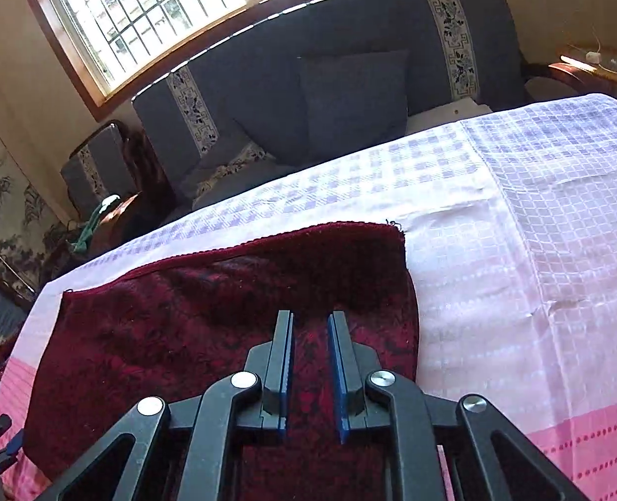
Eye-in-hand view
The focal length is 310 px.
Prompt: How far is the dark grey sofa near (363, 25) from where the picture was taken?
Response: 81.4 cm

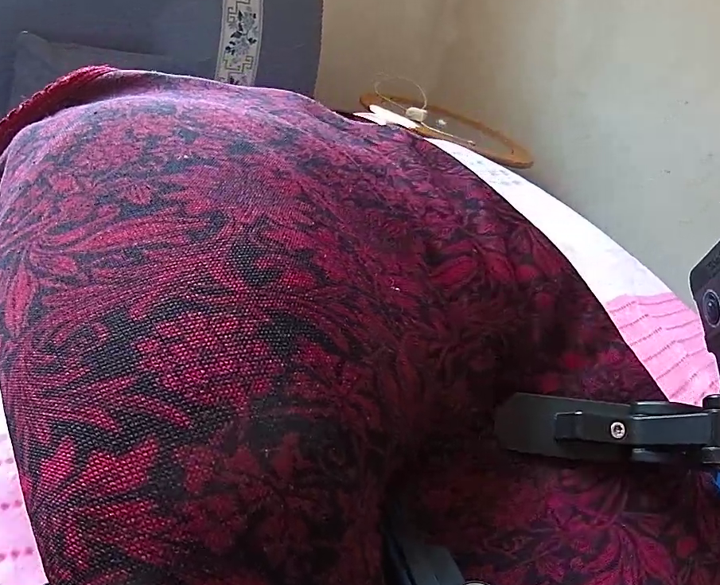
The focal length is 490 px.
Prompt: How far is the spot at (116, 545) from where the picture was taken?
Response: 5.5 cm

